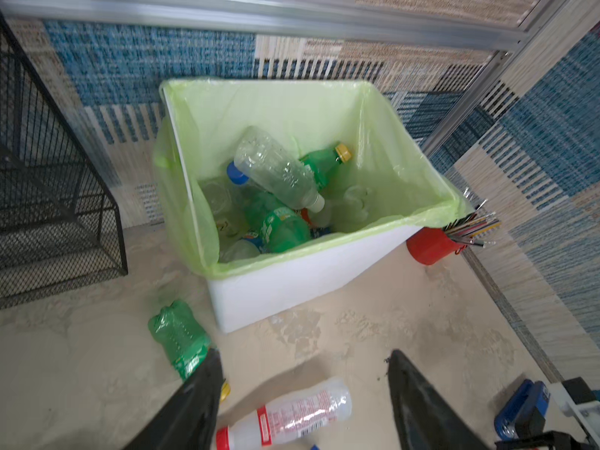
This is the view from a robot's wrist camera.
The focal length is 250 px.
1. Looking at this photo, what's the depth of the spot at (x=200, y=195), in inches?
~8.6 inches
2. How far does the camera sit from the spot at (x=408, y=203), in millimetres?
~328 millimetres
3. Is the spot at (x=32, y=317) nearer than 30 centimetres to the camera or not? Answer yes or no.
no
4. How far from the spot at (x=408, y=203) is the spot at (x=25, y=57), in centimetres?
~41.4 centimetres
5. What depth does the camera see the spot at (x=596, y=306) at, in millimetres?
~515 millimetres
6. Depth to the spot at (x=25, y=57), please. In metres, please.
~0.220 metres
